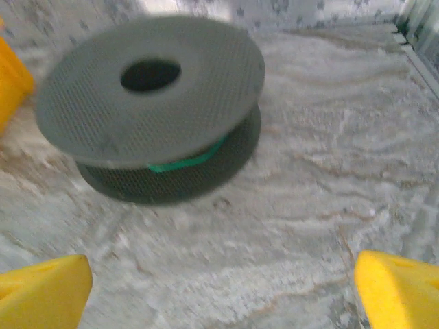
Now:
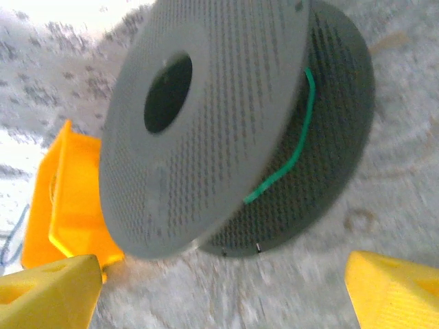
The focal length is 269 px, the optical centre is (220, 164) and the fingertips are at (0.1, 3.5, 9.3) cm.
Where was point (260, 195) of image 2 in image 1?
[167, 171]
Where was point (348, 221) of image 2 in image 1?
[215, 203]
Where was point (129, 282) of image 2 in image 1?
out of view
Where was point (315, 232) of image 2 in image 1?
[194, 203]
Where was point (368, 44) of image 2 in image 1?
[261, 126]
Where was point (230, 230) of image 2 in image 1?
[130, 182]
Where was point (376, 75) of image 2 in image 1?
[259, 141]
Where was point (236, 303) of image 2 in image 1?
[111, 234]
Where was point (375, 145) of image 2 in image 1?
[245, 172]
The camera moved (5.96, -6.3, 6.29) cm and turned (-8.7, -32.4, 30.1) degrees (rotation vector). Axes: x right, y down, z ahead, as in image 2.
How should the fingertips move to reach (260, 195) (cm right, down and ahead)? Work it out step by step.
Match in image 1: (167, 171)
Lens distortion: small
Without the rotation = (167, 171) rotated by (8.7, 32.4, -30.1) degrees = (318, 116)
Parallax in y = 116 - 195 = -79 px
Pixels from centre = 116 - 164 = -48 px
Depth = (focal length * move down - pixels from centre * move ahead) / parallax = (269 * (-6.3) - (-48) * 6.29) / (-79) = (-1694.7 - (-301.92)) / (-79) = -1392.78 / (-79) = 17.6 cm
Right of the camera = (x - centre x) * depth / focal length = (260 - 220) * 17.6 / 269 = 2.6 cm
Down from the camera = (y - centre y) * depth / focal length = (195 - 164) * 17.6 / 269 = 2.0 cm
From the fingertips = (right, down, depth) - fingertips = (2.6, 2.0, 17.6) - (0.1, 3.5, 9.3) = (2.5, -1.5, 8.3) cm
Would closing now pinch that exact spot? no
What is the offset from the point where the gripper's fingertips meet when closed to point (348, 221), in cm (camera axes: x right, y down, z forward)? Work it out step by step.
Match in image 1: (215, 203)
Lens distortion: small
Without the rotation = (215, 203) rotated by (8.7, 32.4, -30.1) degrees = (389, 118)
Parallax in y = 118 - 221 = -103 px
Pixels from centre = 118 - 164 = -46 px
Depth = (focal length * move down - pixels from centre * move ahead) / parallax = (269 * (-6.3) - (-46) * 6.29) / (-103) = (-1694.7 - (-289.34)) / (-103) = -1405.36 / (-103) = 13.6 cm
Right of the camera = (x - centre x) * depth / focal length = (348 - 220) * 13.6 / 269 = 6.5 cm
Down from the camera = (y - centre y) * depth / focal length = (221 - 164) * 13.6 / 269 = 2.9 cm
From the fingertips = (right, down, depth) - fingertips = (6.5, 2.9, 13.6) - (0.1, 3.5, 9.3) = (6.4, -0.6, 4.3) cm
Would closing now pinch that exact spot? no
